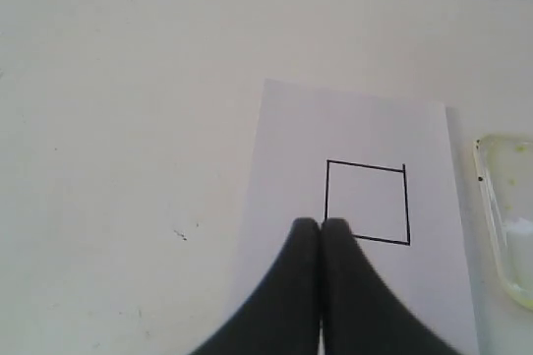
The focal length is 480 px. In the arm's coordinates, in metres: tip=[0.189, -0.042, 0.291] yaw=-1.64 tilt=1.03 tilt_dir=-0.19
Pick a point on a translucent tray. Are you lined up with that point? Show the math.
Translucent tray: at (497, 246)
Going straight down, the gripper lands: below the image
Offset right in the image ≈ 0.236 m
Offset up in the image ≈ 0.147 m
Image right, in the arm's axes = (cos(yaw), sin(yaw)) = (cos(-1.64), sin(-1.64)) = (-0.069, -0.998)
Image up, in the arm's axes = (-sin(yaw), cos(yaw)) = (0.998, -0.069)
Move = offset right * image right + offset up * image up = 0.236 * (-0.069, -0.998) + 0.147 * (0.998, -0.069) = (0.130, -0.246) m
Goal = tip + move = (0.189, -0.042) + (0.130, -0.246) = (0.319, -0.288) m
Length of the move = sqrt(0.130^2 + (-0.246)^2) = 0.278 m
Lined up (within 0.02 m)? 0.278 >= 0.02, so no
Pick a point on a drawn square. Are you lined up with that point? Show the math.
Drawn square: at (366, 202)
Going straight down, the gripper lands: below the image
Offset right in the image ≈ 0.111 m
Offset up in the image ≈ 0.182 m
Image right, in the arm's axes = (cos(yaw), sin(yaw)) = (cos(-1.64), sin(-1.64)) = (-0.069, -0.998)
Image up, in the arm's axes = (-sin(yaw), cos(yaw)) = (0.998, -0.069)
Move = offset right * image right + offset up * image up = 0.111 * (-0.069, -0.998) + 0.182 * (0.998, -0.069) = (0.174, -0.123) m
Goal = tip + move = (0.189, -0.042) + (0.174, -0.123) = (0.363, -0.165) m
Length of the move = sqrt(0.174^2 + (-0.123)^2) = 0.213 m
Lined up (within 0.02 m)? 0.213 >= 0.02, so no
